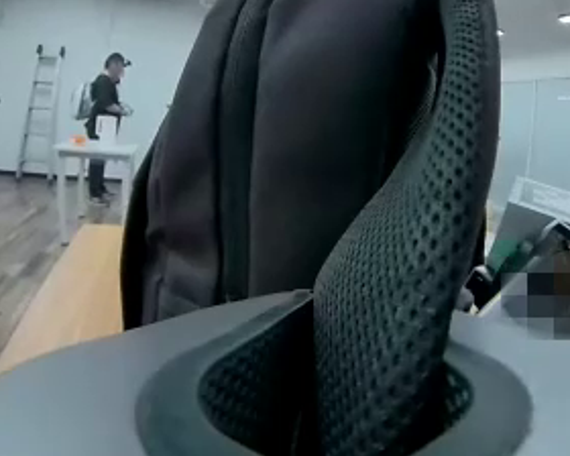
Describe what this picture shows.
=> A black backpack with a mesh strap fills the foreground, while a person wearing a cap and a backpack stands by a white table near a ladder in the background.
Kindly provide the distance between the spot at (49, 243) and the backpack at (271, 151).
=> 286 centimeters
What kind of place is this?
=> An indoor room with pale walls
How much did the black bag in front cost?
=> Can't tell from the photo.
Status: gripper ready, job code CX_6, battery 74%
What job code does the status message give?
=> CX_6
